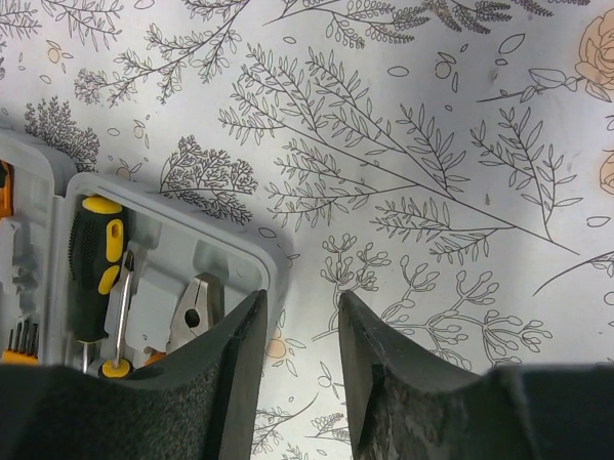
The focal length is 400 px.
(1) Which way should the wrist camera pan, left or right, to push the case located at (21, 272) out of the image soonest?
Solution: right
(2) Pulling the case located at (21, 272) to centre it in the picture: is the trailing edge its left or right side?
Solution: left
